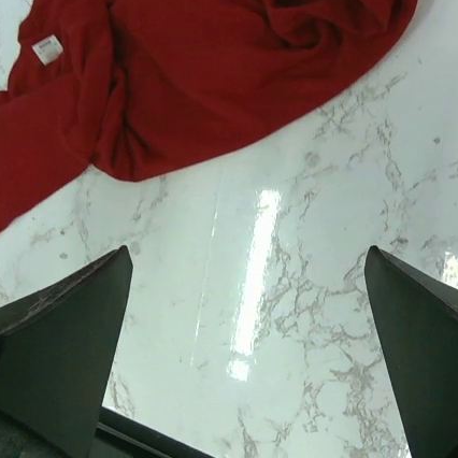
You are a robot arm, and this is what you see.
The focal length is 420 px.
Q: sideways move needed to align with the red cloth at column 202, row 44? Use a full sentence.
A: To be in line with the red cloth at column 202, row 44, the fingertips should slide 3.8 cm left.
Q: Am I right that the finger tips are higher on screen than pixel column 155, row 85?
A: No.
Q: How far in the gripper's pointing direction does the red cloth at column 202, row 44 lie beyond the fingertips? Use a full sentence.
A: Projected onto the approach axis, the distance from the fingertips to the red cloth at column 202, row 44 comes to 25.2 cm.
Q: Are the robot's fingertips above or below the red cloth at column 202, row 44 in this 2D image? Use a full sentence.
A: In the 2D image, the robot's fingertips are below the red cloth at column 202, row 44.
